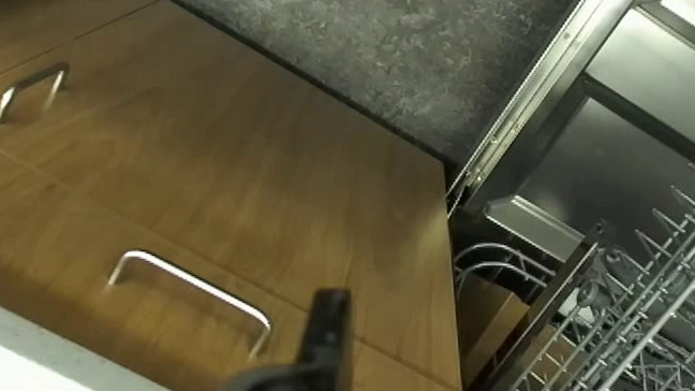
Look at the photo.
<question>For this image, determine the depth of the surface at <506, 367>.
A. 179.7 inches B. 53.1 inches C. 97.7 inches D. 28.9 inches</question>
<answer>D</answer>
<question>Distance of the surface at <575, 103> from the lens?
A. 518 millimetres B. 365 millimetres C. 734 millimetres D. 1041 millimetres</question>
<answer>D</answer>
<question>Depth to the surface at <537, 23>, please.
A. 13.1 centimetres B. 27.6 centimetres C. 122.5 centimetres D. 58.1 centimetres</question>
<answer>C</answer>
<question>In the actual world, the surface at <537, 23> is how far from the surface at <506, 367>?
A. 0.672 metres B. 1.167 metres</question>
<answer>A</answer>
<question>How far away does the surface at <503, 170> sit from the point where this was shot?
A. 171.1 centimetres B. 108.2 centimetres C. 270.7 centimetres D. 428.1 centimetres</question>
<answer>B</answer>
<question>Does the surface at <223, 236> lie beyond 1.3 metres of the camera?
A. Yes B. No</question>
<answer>B</answer>
